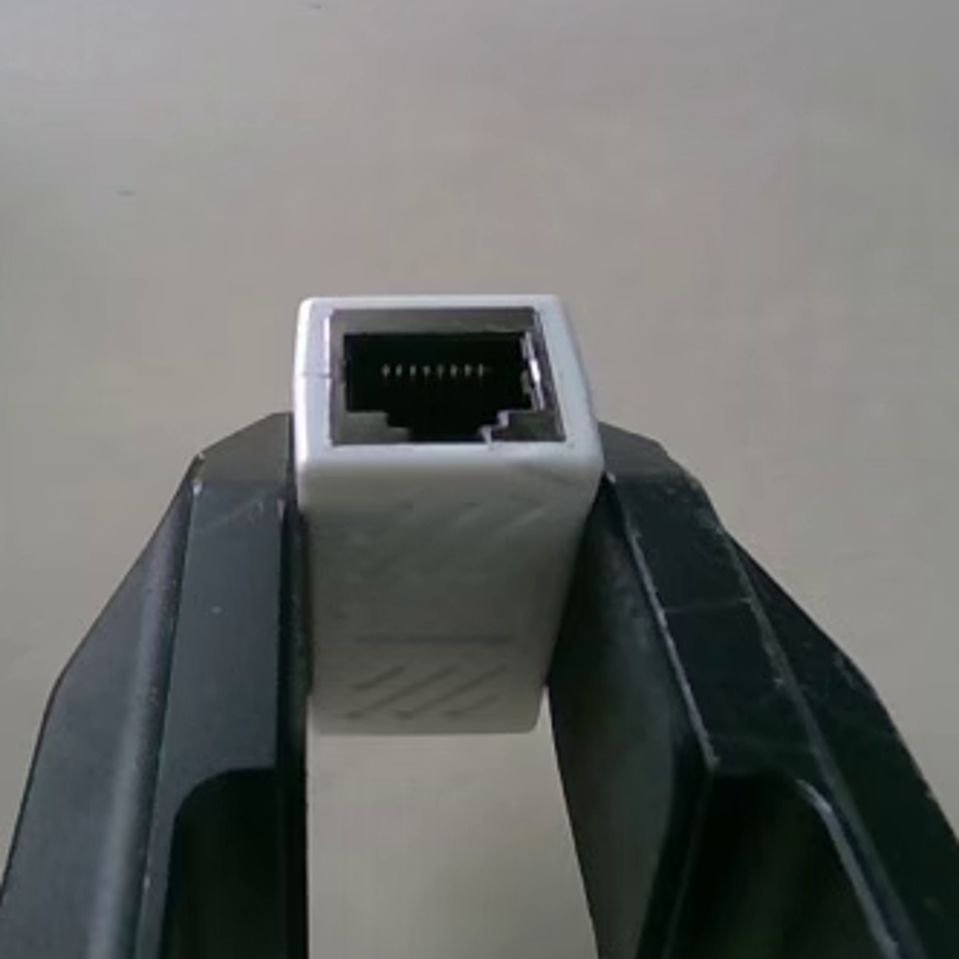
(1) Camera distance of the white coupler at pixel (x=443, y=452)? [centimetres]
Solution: Approx. 7.6 cm.
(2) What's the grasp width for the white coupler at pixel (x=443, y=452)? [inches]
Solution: Approx. 0.7 in.
